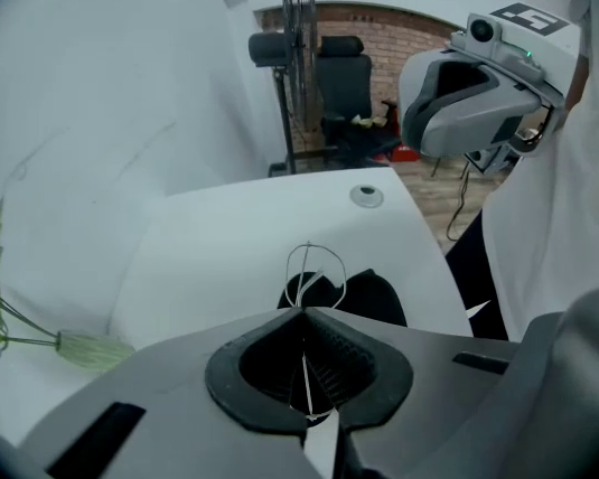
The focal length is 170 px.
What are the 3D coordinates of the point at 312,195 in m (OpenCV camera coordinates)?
(0.026, -0.084, 0.314)

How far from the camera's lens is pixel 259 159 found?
107.4cm

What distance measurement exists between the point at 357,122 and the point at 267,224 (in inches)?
48.17

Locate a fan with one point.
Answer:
[297, 8]

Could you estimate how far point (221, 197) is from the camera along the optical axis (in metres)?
0.336

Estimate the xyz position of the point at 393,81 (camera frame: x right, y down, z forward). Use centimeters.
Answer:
(77.3, -126.0, 92.4)

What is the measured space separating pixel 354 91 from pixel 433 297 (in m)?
1.342

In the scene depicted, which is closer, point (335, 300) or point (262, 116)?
point (335, 300)

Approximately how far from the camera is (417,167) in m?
1.371

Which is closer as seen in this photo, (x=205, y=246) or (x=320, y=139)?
(x=205, y=246)

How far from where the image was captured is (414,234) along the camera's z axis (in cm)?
24.9

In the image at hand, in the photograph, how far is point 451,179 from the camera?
1257mm

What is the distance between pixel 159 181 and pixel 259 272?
367 millimetres

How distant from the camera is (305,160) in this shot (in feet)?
4.852

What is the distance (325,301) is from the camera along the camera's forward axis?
205 millimetres

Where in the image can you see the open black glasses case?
(375, 299)

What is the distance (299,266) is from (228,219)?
163 mm

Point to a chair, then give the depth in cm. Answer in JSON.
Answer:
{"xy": [342, 75], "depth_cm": 82.2}

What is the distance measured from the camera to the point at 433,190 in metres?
1.208

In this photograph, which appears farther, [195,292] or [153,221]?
[153,221]
